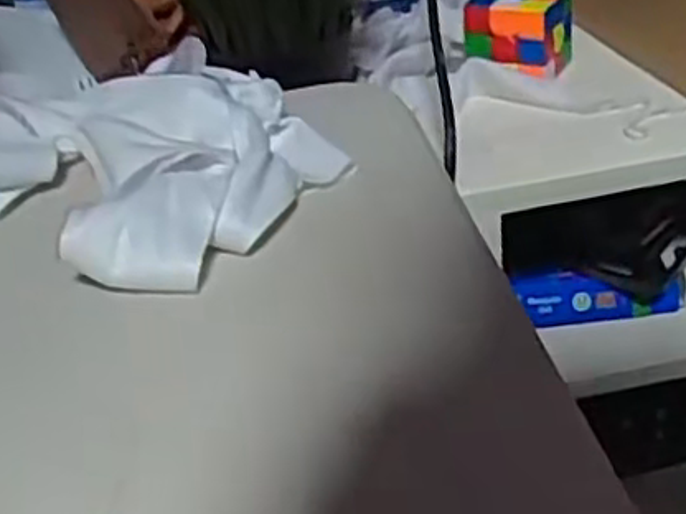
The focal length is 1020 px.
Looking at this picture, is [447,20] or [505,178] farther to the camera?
[447,20]

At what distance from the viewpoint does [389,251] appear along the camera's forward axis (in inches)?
13.72

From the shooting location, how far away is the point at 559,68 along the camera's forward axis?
68.4 cm

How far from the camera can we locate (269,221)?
36.1cm

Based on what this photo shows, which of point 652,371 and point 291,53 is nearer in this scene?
point 291,53

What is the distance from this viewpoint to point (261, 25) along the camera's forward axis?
0.566 metres

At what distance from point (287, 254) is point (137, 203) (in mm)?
54

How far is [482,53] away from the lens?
0.656 metres

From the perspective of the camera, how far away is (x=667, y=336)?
697 mm

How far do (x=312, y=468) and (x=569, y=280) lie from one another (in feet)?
1.535

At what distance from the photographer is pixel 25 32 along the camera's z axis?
749mm

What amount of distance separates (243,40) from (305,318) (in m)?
0.290

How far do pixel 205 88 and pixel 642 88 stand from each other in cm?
35.1

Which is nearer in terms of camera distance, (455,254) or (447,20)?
(455,254)

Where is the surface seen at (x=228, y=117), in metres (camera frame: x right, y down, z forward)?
(-0.044, -0.054, 0.398)

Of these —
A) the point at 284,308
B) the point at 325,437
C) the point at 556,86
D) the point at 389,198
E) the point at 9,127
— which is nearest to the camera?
the point at 325,437

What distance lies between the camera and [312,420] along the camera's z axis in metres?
0.286

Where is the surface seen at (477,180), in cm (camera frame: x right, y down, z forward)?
(7.7, -4.4, 58.8)

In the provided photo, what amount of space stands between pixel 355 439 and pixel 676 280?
1.602ft

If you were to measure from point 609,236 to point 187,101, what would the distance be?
35.3 centimetres

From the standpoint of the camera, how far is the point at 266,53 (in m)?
0.580

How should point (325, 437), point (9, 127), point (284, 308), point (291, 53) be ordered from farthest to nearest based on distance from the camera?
point (291, 53) → point (9, 127) → point (284, 308) → point (325, 437)

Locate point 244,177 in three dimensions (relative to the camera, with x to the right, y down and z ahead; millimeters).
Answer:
(-35, -28, 364)
